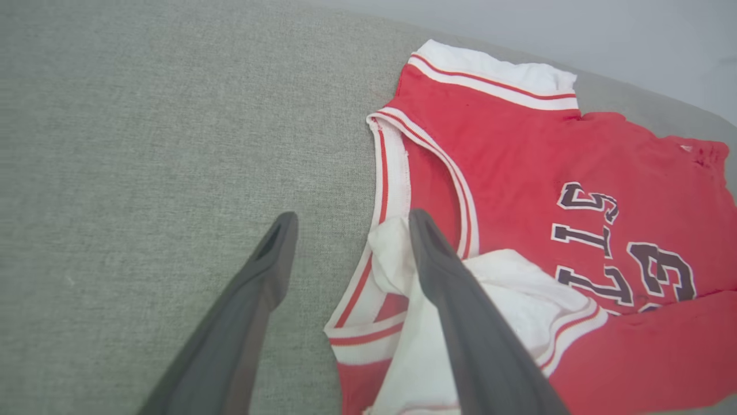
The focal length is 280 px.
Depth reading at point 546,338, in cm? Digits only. 15.8
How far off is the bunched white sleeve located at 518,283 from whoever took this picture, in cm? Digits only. 16.3
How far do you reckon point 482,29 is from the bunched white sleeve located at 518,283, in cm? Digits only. 46.4
